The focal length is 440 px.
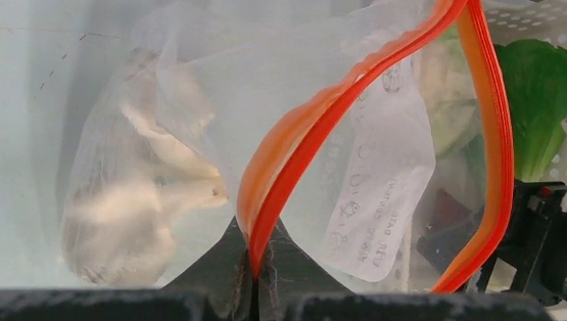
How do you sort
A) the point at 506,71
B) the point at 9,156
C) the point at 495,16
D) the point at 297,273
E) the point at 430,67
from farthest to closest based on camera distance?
the point at 495,16
the point at 506,71
the point at 430,67
the point at 9,156
the point at 297,273

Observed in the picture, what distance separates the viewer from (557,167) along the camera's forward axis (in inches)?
17.28

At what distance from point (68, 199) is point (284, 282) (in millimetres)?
269

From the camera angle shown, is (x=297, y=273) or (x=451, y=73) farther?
(x=451, y=73)

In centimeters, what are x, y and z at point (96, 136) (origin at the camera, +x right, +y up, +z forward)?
(-13.7, 1.7, 31.5)

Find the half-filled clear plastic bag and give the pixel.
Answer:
[215,100]

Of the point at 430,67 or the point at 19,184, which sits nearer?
the point at 19,184

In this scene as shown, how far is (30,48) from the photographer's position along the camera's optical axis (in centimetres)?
30.3

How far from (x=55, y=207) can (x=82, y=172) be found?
3.3 cm

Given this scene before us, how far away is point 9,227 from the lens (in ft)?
0.980

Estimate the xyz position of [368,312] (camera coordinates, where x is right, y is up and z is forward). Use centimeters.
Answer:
(0.6, -1.2, 3.4)

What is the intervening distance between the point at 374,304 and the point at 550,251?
328mm

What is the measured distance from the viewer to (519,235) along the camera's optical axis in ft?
1.046

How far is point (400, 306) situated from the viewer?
3.4 centimetres

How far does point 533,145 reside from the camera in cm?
40.9

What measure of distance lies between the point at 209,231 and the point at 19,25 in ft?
0.659

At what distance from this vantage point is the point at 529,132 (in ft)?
1.334

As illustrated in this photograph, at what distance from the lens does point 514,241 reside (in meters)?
0.322
